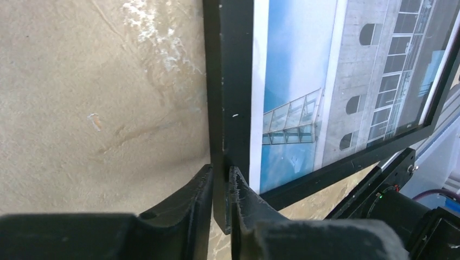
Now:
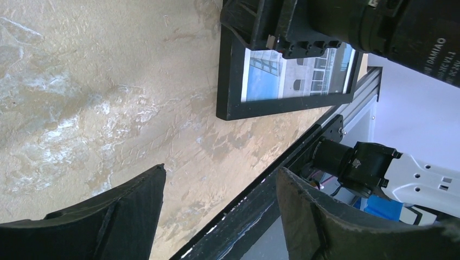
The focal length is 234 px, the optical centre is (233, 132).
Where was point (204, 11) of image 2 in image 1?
[171, 84]
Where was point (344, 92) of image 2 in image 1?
[420, 124]
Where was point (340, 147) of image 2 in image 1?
[409, 207]
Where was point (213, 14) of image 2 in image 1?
[189, 83]
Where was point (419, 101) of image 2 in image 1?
out of view
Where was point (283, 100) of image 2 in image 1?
[322, 171]
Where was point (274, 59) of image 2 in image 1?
[307, 122]
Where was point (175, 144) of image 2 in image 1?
out of view
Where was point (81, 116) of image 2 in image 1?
out of view
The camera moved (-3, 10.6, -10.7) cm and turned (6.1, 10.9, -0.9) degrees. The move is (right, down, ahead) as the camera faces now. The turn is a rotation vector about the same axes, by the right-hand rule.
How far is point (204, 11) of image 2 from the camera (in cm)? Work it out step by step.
Same point in image 1: (171, 84)
Lens distortion: small
Without the rotation = (171, 84) rotated by (-6.1, -10.9, 0.9) degrees = (122, 106)
Parallax in y = 106 - 11 = 95 px
Pixels from centre = 106 - 132 = -26 px
Depth = (focal length × move down - pixels from centre × move ahead) / parallax = (234 × 10.6 - (-26) × (-10.7)) / 95 = (2480.4 - 278.2) / 95 = 2202.2 / 95 = 23.2 cm
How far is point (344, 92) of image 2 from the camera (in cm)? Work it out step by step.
Same point in image 1: (420, 124)
Lens distortion: small
Without the rotation = (420, 124) rotated by (-6.1, -10.9, 0.9) degrees = (356, 151)
Parallax in y = 151 - 92 = 59 px
Pixels from centre = 151 - 132 = 19 px
Depth = (focal length × move down - pixels from centre × move ahead) / parallax = (234 × 10.6 - 19 × (-10.7)) / 59 = (2480.4 - (-203.3)) / 59 = 2683.7 / 59 = 45.5 cm
